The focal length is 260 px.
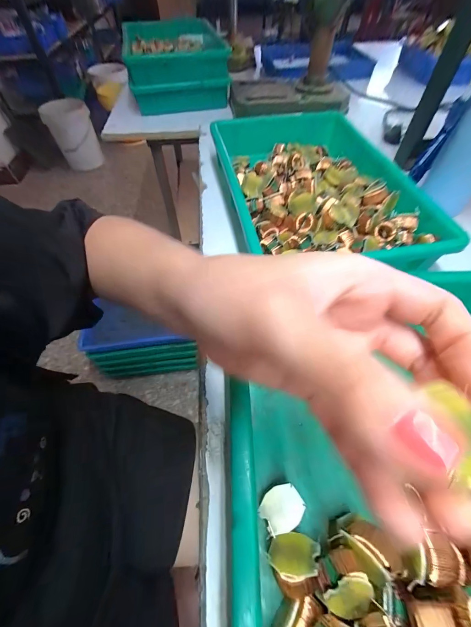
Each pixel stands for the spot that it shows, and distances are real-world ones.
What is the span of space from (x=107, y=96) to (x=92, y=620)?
2.607 metres

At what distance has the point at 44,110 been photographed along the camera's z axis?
1719 mm

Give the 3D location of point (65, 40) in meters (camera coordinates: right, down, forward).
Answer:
(-1.142, -1.842, 1.762)

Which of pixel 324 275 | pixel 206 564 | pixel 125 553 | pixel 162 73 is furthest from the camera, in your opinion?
pixel 162 73

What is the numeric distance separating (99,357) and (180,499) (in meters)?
0.640

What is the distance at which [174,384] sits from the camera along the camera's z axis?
993 millimetres

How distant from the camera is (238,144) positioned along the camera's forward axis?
20.10 inches

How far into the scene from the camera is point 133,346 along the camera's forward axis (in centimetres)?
83.2

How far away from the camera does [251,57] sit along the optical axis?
92.0 centimetres

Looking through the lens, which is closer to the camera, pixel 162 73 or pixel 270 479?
pixel 270 479

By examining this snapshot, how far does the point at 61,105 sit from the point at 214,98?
63.69 inches

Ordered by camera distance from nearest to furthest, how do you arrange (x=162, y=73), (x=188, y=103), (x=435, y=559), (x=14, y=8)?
1. (x=435, y=559)
2. (x=162, y=73)
3. (x=188, y=103)
4. (x=14, y=8)

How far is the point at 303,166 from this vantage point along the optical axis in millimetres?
395

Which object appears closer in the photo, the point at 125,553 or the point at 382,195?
the point at 125,553

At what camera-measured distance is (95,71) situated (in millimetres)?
1993

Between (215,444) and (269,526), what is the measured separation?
0.071 m

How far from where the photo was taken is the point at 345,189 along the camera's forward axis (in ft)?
1.220

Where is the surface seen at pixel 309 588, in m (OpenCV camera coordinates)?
(0.044, 0.165, 0.157)

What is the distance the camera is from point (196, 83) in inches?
25.36

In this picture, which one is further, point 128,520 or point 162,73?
point 162,73

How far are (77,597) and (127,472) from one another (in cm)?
11.8

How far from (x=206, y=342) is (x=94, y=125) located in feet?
7.299

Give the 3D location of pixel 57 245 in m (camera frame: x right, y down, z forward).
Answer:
(-0.145, -0.055, 0.213)
